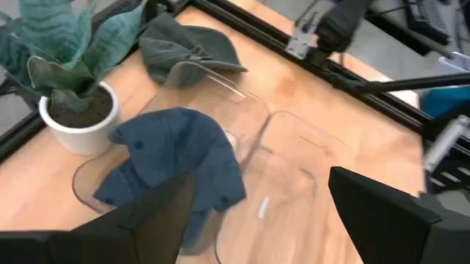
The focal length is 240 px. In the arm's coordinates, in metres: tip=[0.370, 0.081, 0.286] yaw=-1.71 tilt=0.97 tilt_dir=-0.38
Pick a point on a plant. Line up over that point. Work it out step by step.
Plant: pixel (51, 47)
Where the gripper would land: (180, 254)
Error right in the image ≈ -0.185 m
Error up in the image ≈ 0.182 m
Image right, in the arm's axes = (cos(yaw), sin(yaw)) = (cos(-1.71), sin(-1.71)) = (-0.139, -0.990)
Image up, in the arm's axes = (-sin(yaw), cos(yaw)) = (0.990, -0.139)
Move = error right · image right + error up · image up = -0.185 · (-0.139, -0.990) + 0.182 · (0.990, -0.139) = (0.206, 0.158) m
Target = tip + move = (0.370, 0.081) + (0.206, 0.158) = (0.576, 0.239) m
Distance to move = √(0.206² + 0.158²) = 0.260 m
Lined up before the move (within 0.02 m)? 0.260 ≥ 0.02, so no
